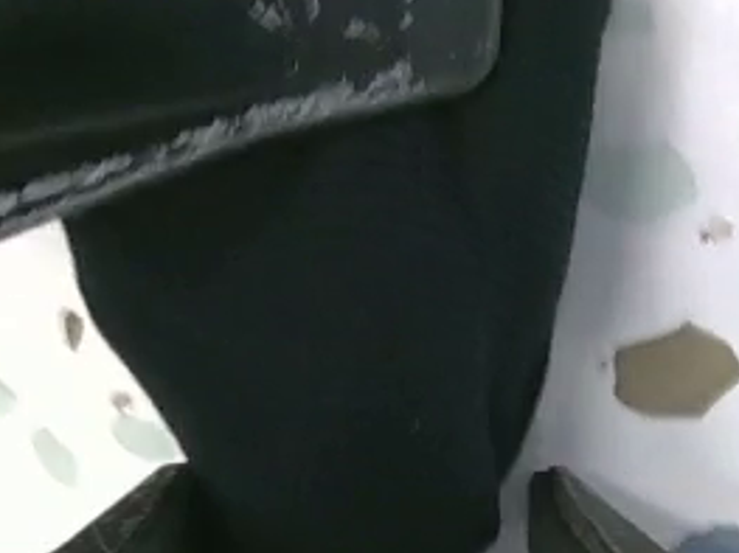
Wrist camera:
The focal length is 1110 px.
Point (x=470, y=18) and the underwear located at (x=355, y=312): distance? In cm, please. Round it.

3 cm

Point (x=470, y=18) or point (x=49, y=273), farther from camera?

point (x=49, y=273)

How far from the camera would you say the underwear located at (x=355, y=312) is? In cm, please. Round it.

12 cm

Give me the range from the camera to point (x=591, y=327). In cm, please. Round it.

14 cm

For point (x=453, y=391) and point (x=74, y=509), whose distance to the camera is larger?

point (x=74, y=509)

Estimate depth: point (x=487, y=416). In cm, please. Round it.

13 cm

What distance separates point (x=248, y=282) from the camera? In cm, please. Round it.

12 cm

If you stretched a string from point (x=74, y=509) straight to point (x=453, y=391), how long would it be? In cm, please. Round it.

9 cm

